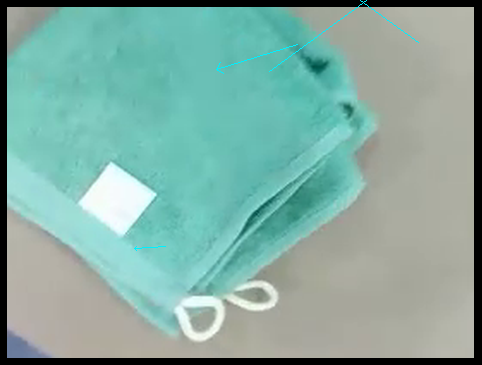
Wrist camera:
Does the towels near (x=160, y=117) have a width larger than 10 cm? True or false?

true

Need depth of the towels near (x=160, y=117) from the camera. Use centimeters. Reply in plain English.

Roughly 34.2 cm from the viewpoint.

